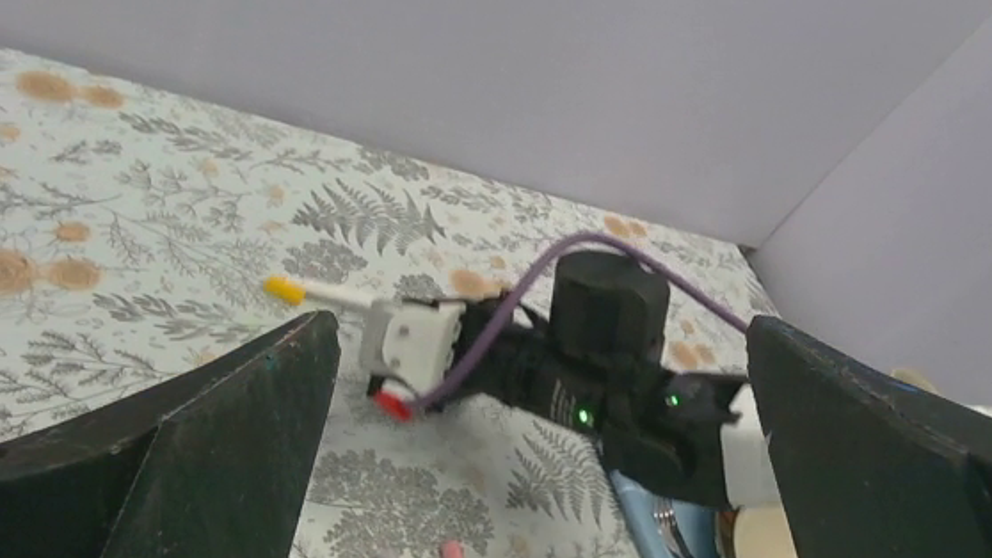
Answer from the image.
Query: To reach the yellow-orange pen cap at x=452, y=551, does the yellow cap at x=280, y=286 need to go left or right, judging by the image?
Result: right
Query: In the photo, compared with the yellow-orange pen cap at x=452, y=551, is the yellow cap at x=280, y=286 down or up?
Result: up
